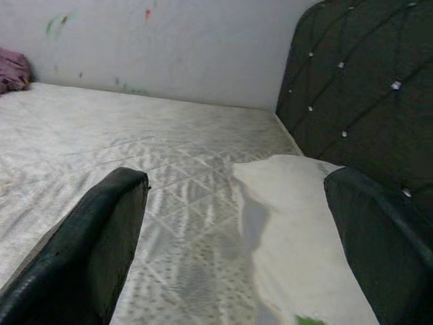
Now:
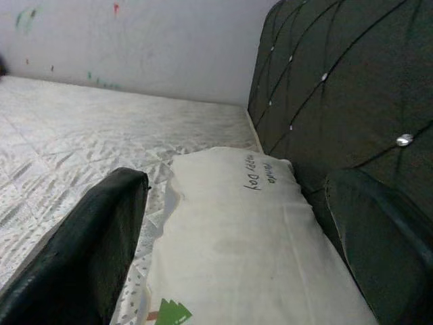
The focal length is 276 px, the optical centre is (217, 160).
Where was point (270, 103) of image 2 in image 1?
[310, 109]
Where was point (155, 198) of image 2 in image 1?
[219, 207]
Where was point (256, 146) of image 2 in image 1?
[296, 151]
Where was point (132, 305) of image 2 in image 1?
[231, 319]
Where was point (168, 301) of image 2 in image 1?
[305, 319]
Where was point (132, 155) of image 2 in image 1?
[181, 163]
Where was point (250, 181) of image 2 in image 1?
hidden
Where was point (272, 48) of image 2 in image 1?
[310, 54]
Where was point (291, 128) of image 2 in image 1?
[344, 135]
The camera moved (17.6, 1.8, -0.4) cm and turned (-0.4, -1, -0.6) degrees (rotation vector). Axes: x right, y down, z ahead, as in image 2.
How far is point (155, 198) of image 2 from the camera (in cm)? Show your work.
Match in image 1: (219, 207)
Lens distortion: small
With the camera's turn undone = (219, 207) rotated by (0.4, 1, 0.6) degrees = (223, 205)
Shift in x = 223 - 155 = 68 px
Pixels from centre = 223 - 217 = 6 px
Depth = (focal length × move right - pixels from centre × move ahead) / shift = (276 × 17.6 - 6 × (-0.4)) / 68 = (4857.6 - (-2.4)) / 68 = 4860 / 68 = 71.5 cm
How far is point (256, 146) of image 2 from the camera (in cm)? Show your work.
Match in image 1: (296, 151)
Lens distortion: small
With the camera's turn undone = (296, 151) rotated by (0.4, 1, 0.6) degrees = (301, 150)
Shift in x = 301 - 256 = 45 px
Pixels from centre = 301 - 217 = 84 px
Depth = (focal length × move right - pixels from centre × move ahead) / shift = (276 × 17.6 - 84 × (-0.4)) / 45 = (4857.6 - (-33.6)) / 45 = 4891.2 / 45 = 108.7 cm
